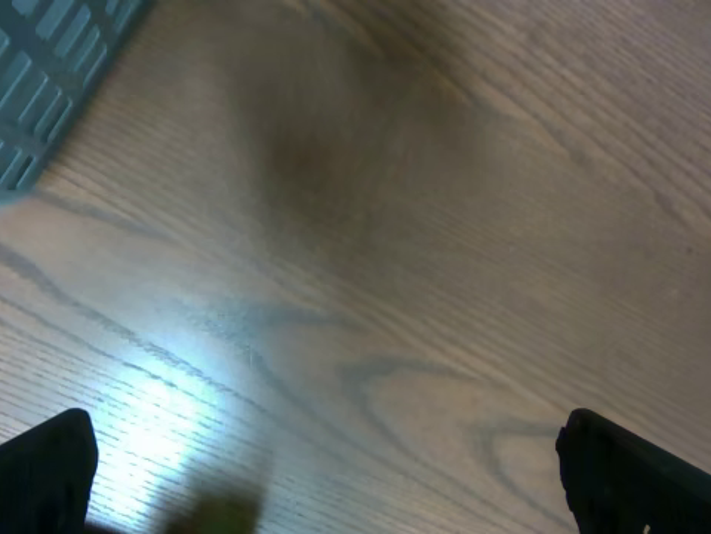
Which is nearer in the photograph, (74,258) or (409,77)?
(74,258)

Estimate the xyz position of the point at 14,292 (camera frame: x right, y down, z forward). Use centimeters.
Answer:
(-22.1, 1.7, 29.5)

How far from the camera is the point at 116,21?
0.255 meters

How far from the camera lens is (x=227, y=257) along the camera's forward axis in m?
0.324

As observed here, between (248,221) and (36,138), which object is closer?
(36,138)

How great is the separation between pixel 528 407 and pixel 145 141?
0.336 meters

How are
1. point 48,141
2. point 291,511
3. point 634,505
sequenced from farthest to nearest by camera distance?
point 291,511
point 48,141
point 634,505

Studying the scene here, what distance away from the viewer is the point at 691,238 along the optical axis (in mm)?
401

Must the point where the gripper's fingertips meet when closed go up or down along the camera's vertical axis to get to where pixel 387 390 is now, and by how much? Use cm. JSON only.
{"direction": "down", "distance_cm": 5.5}

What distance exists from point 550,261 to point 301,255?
0.190m

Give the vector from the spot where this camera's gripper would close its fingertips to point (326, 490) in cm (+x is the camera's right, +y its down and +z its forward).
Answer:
(-1.4, 12.5, 24.6)

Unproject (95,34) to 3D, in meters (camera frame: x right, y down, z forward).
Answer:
(-0.134, -0.120, 0.239)

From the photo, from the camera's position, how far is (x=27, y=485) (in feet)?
0.245

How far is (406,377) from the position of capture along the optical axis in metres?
0.352

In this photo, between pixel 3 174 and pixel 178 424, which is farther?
pixel 178 424

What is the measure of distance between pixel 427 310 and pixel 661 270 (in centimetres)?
19.7

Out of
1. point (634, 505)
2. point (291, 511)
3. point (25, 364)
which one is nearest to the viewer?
point (634, 505)

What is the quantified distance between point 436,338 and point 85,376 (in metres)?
0.243

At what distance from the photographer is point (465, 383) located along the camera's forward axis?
1.187ft

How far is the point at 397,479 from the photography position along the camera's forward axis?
35.2 cm

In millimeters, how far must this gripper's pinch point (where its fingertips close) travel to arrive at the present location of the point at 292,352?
243

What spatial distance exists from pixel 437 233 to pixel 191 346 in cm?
19.1

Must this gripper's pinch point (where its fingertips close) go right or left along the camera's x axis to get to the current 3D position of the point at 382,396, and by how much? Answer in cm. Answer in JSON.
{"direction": "right", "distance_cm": 2.6}

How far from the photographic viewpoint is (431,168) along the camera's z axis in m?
0.354

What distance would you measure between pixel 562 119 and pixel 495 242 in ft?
0.357

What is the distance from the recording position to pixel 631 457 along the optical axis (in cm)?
7.6

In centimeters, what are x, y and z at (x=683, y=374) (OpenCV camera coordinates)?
(26.3, 8.6, 40.1)
